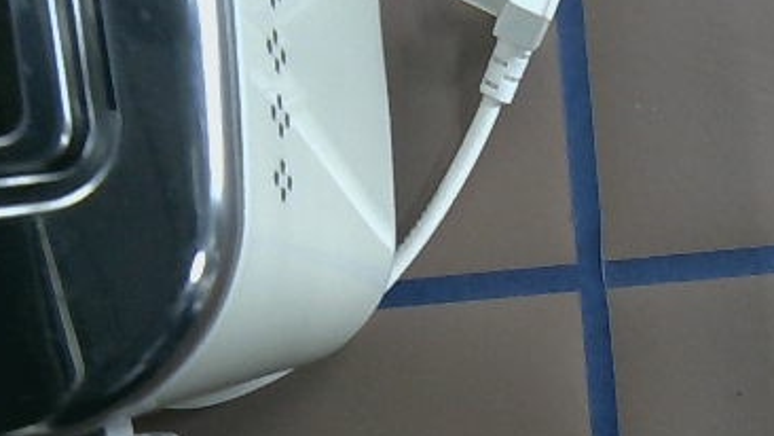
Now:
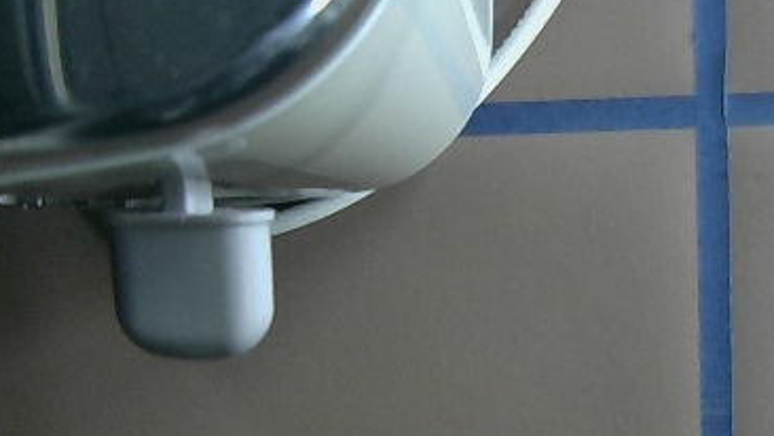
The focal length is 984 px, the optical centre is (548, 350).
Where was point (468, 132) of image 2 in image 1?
[384, 306]
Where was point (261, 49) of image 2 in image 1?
[128, 372]
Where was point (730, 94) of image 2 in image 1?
[607, 261]
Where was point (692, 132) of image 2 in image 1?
[576, 294]
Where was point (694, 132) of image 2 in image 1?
[578, 294]
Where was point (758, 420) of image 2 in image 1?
out of view
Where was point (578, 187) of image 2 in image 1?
[482, 345]
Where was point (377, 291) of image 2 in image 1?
out of view
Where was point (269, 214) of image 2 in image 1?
out of view
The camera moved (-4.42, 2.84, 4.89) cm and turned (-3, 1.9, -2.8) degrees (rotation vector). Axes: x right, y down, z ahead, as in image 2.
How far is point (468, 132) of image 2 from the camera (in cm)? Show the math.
In image 1: (384, 306)
Lens distortion: small
With the camera's turn undone = (384, 306) rotated by (3, -1.9, 2.8) degrees = (353, 245)
Shift in x = 353 - 468 = -115 px
Pixels from centre = 353 - 548 = -195 px
Depth = (focal length * move right - pixels from centre * move ahead) / shift = (984 * (-4.42) - (-195) * 4.89) / (-115) = (-4349.28 - (-953.55)) / (-115) = -3395.73 / (-115) = 29.5 cm
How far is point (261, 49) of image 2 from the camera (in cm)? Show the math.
In image 1: (128, 372)
Lens distortion: small
With the camera's turn undone = (128, 372) rotated by (3, -1.9, 2.8) degrees = (89, 299)
Shift in y = 299 - 49 = 250 px
Pixels from centre = 299 - 350 = -51 px
Depth = (focal length * move down - pixels from centre * move ahead) / shift = (984 * 2.84 - (-51) * 4.89) / 250 = (2794.56 - (-249.39)) / 250 = 3043.95 / 250 = 12.2 cm
